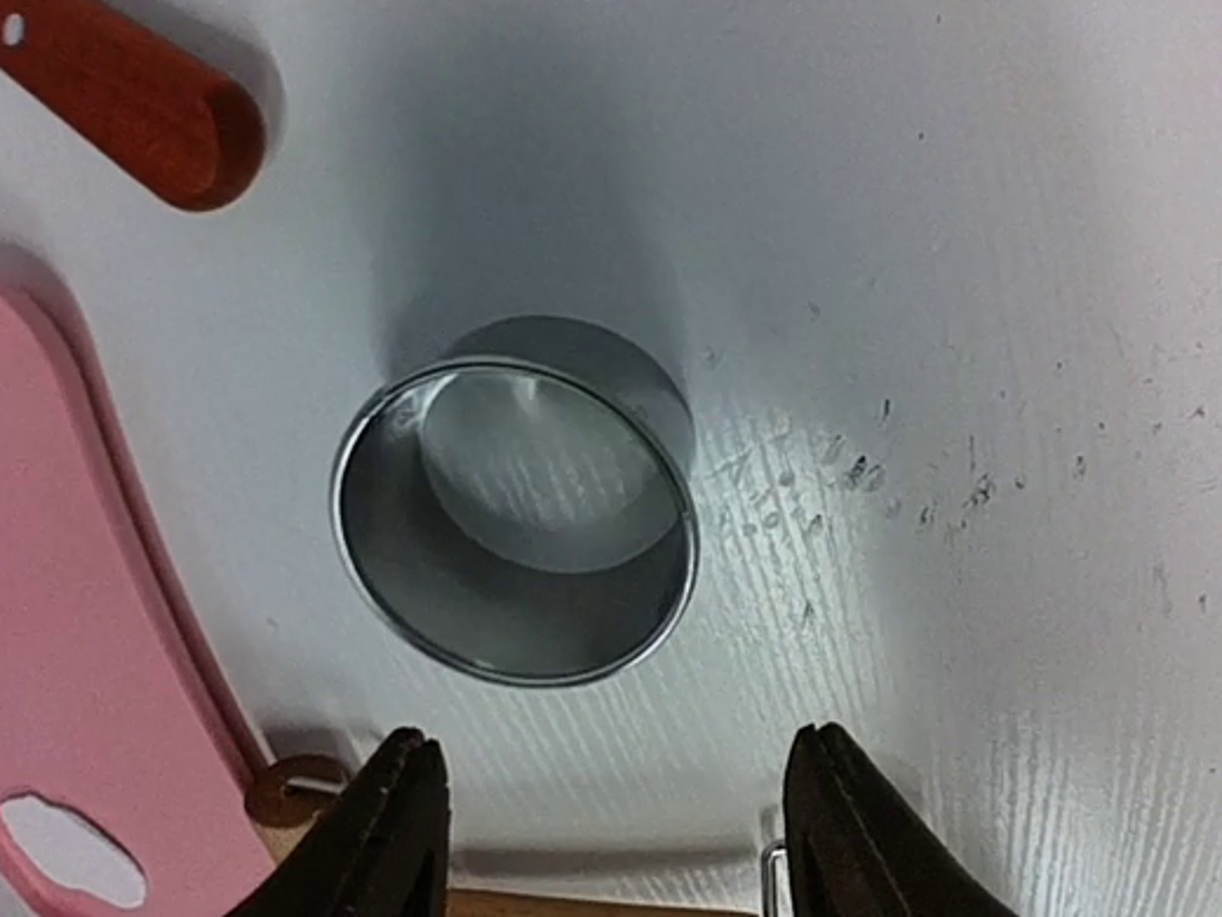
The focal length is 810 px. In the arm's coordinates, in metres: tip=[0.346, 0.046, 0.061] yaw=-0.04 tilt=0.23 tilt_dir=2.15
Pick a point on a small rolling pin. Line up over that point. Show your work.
Small rolling pin: pixel (290, 793)
Spot straight below the gripper: (670, 589)
Error right in the image ≈ -0.098 m
Error up in the image ≈ -0.083 m
Image right, in the arm's axes = (cos(yaw), sin(yaw)) = (cos(-0.04), sin(-0.04)) = (0.999, -0.040)
Image up, in the arm's axes = (-sin(yaw), cos(yaw)) = (0.040, 0.999)
Move = error right × image right + error up × image up = -0.098 × (0.999, -0.040) + (-0.083) × (0.040, 0.999) = (-0.101, -0.079) m
Target = tip + move = (0.346, 0.046) + (-0.101, -0.079) = (0.245, -0.033) m
Length of the move = √((-0.101)² + (-0.079)²) = 0.128 m
Already lined up (within 0.02 m)? 0.128 ≥ 0.02, so no
